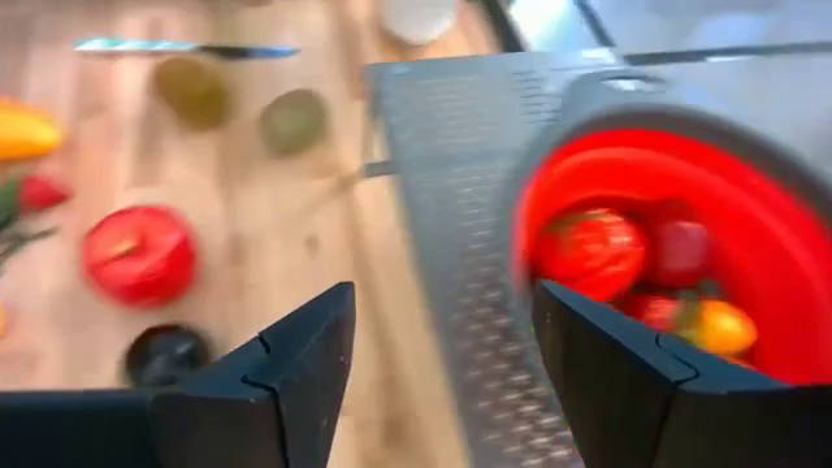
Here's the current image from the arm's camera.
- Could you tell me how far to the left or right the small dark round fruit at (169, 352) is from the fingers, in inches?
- left by 7.1 inches
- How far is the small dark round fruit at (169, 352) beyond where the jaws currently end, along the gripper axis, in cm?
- ~14.8 centimetres
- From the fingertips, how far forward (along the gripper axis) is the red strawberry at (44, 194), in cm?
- ~24.9 centimetres
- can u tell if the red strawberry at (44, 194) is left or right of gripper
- left
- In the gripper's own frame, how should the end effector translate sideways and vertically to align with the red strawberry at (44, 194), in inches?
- left by 12.8 inches, down by 1.5 inches
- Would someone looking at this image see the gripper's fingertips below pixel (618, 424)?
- no
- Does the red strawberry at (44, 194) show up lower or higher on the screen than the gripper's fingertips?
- higher
